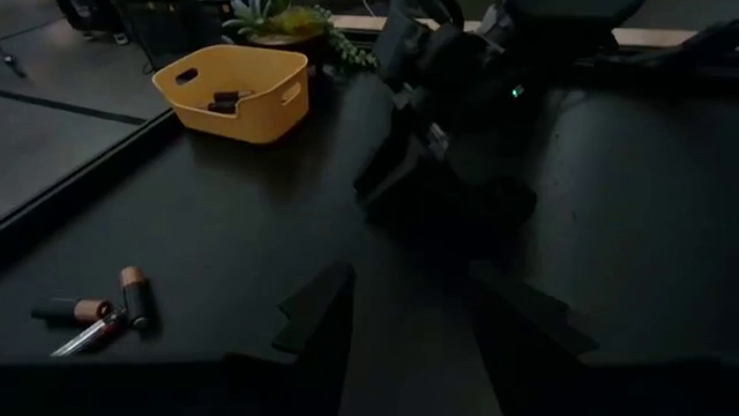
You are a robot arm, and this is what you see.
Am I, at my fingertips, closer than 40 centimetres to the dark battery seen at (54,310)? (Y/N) Y.
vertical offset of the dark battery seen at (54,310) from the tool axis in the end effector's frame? 9.0 centimetres down.
